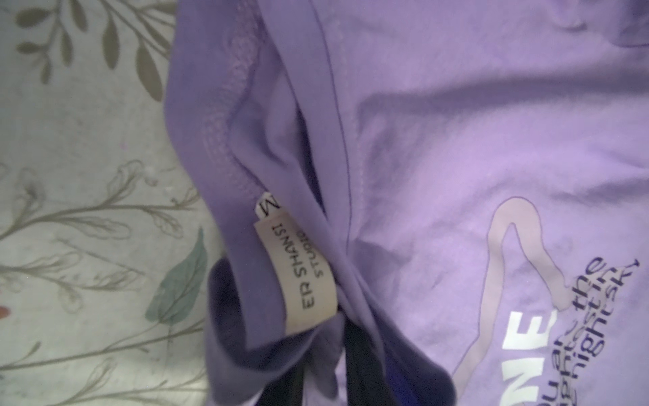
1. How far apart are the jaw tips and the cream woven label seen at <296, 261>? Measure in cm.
3.9
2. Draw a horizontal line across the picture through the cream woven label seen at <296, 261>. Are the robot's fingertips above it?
no
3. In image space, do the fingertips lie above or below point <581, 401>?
above
